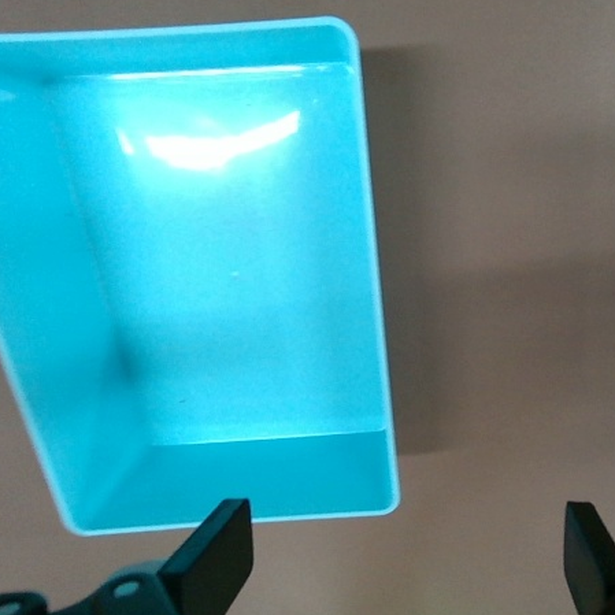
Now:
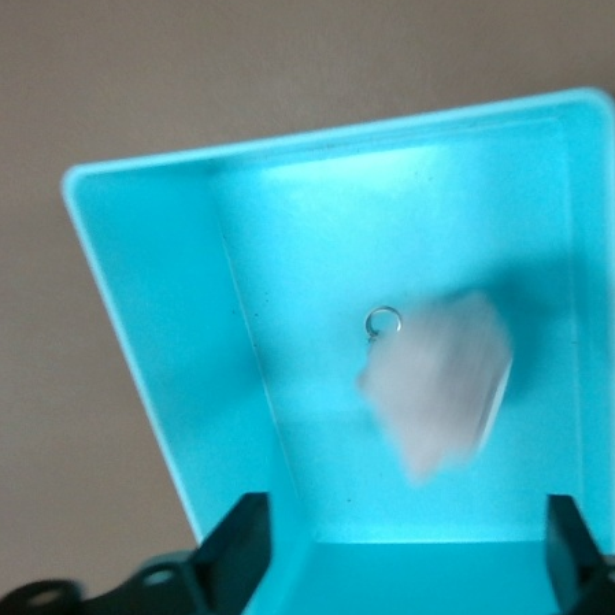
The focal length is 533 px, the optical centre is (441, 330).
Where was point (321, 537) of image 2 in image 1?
[155, 440]
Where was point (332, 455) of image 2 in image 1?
[166, 360]
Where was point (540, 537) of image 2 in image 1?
[353, 430]
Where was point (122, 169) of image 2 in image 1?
out of view
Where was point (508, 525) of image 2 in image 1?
[327, 420]
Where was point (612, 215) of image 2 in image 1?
[360, 123]
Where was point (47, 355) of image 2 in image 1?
out of view
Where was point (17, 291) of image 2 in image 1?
out of view
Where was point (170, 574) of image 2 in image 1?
on the gripper
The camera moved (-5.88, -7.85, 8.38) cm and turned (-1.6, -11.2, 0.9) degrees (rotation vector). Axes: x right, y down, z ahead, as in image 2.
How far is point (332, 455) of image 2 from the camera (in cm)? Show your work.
Same point in image 1: (166, 360)
Lens distortion: small
Without the rotation = (166, 360) rotated by (1.6, 11.2, -0.9) degrees = (288, 347)
Shift in y = 347 − 455 = -108 px
Pixels from centre = 347 − 330 = 17 px
Depth = (focal length × move down − pixels from centre × move ahead) / shift = (533 × (-7.85) − 17 × 8.38) / (-108) = (-4184.05 − 142.46) / (-108) = -4326.51 / (-108) = 40.1 cm
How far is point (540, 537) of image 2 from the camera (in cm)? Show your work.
Same point in image 1: (353, 430)
Lens distortion: small
Without the rotation = (353, 430) rotated by (1.6, 11.2, -0.9) degrees = (460, 414)
Shift in y = 414 − 537 = -123 px
Pixels from centre = 414 − 330 = 84 px
Depth = (focal length × move down − pixels from centre × move ahead) / shift = (533 × (-7.85) − 84 × 8.38) / (-123) = (-4184.05 − 703.92) / (-123) = -4887.97 / (-123) = 39.7 cm
